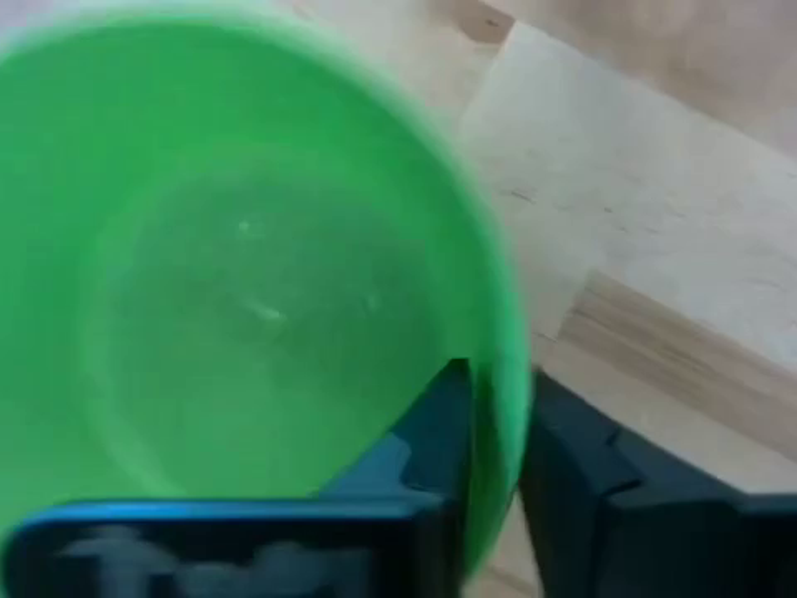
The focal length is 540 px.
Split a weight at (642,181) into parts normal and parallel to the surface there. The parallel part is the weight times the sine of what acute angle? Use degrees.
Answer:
about 0 degrees
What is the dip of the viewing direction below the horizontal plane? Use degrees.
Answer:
about 81 degrees
